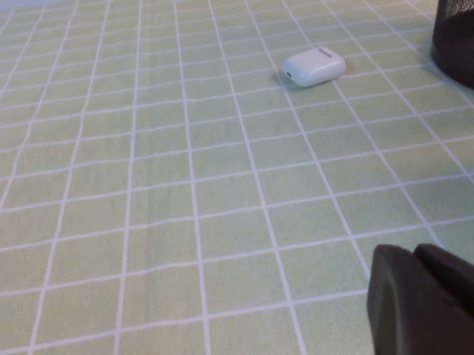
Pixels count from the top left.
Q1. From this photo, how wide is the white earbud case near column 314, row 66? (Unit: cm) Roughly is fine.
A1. 5

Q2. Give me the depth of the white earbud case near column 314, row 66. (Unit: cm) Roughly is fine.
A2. 42

